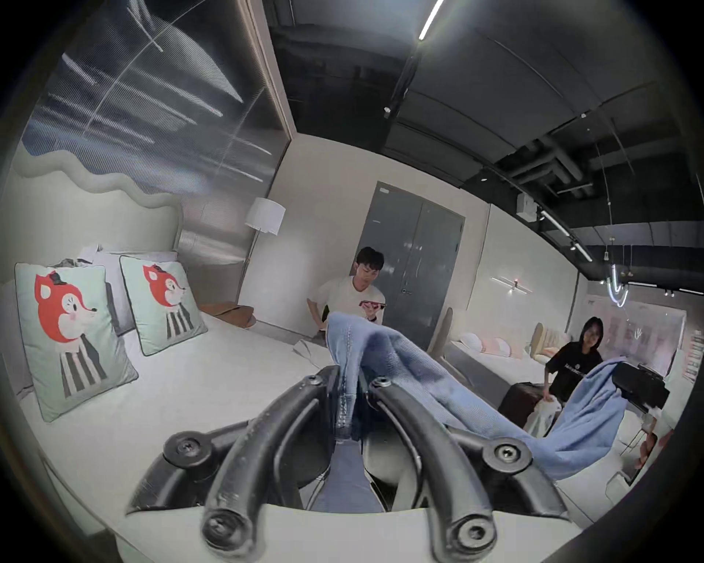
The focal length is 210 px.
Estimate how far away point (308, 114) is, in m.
2.528
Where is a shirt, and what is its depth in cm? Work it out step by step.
Location: (338, 294)
Endpoints: (311, 292), (384, 299)
Size in the image = √((384 − 311)² + (299 − 292)²) = 73 px
Physical size ≈ 57.4 cm
Distance = focal length × physical size / size in the image = 210 × 57.4 / 73 = 165.1 cm
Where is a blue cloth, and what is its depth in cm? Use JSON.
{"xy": [436, 390], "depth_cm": 14.4}
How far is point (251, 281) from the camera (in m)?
2.558
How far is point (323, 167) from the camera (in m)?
2.600
